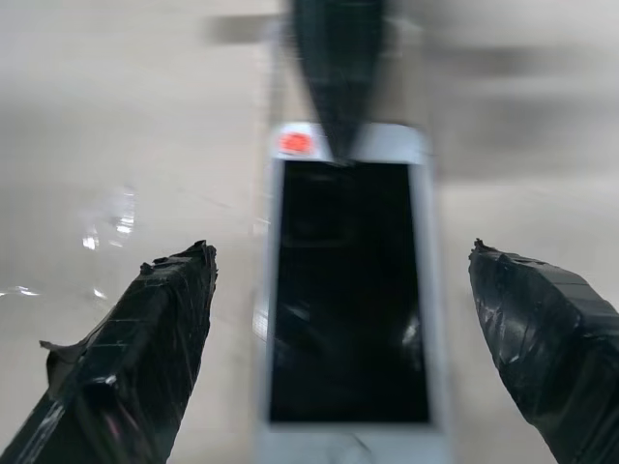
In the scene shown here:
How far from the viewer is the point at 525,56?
15.2 cm

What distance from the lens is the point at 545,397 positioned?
0.222 feet

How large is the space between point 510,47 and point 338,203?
0.10 m

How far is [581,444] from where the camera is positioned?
6.1cm

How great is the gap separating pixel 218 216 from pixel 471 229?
9.1 cm

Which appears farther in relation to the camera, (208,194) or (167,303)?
(208,194)

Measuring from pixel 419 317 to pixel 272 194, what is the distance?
0.213ft

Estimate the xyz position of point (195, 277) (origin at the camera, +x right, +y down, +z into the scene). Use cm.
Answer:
(-2.4, 1.0, 8.4)

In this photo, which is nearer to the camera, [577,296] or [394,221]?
[577,296]

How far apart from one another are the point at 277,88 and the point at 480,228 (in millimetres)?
91

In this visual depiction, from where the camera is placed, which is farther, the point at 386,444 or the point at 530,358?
the point at 386,444

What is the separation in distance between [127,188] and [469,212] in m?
0.12

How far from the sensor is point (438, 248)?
5.25 inches

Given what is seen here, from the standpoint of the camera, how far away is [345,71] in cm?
11.6

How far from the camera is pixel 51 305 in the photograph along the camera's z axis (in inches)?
5.12

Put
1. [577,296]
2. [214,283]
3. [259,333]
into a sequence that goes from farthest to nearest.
[259,333] → [214,283] → [577,296]

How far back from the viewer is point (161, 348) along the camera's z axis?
0.214ft

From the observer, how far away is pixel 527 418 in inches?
2.88

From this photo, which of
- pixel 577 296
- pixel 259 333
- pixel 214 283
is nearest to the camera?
pixel 577 296

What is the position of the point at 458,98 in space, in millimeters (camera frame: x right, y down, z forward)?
(60, -52, 147)

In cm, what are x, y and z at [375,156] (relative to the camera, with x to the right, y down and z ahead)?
(2.6, -2.7, 13.9)

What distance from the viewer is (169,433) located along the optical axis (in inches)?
2.68
